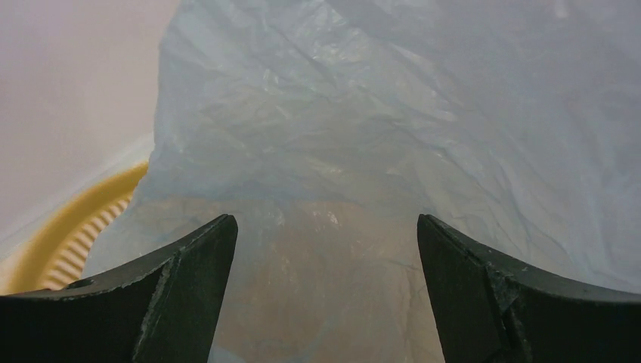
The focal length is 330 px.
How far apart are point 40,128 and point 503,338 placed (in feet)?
1.760

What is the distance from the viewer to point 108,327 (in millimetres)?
64

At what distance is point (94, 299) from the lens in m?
0.061

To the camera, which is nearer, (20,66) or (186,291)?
(186,291)

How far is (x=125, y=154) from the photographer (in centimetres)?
54.1

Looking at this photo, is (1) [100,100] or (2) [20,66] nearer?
(2) [20,66]

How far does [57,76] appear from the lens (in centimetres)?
39.4

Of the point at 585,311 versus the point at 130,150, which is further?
the point at 130,150

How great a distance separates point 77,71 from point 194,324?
0.450m

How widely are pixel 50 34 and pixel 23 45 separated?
2.8cm

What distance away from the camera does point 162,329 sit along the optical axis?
0.085 m

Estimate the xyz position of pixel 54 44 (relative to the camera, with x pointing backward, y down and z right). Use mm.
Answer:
(-373, -159, -314)

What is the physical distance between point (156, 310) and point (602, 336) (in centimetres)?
9.3

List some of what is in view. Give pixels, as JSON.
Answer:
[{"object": "bag", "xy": [340, 136]}]

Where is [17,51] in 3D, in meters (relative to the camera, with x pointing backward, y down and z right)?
(-0.349, -0.140, -0.333)

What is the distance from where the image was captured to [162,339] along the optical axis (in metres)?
0.085

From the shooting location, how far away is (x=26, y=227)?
0.461 meters

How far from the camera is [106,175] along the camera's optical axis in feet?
1.737
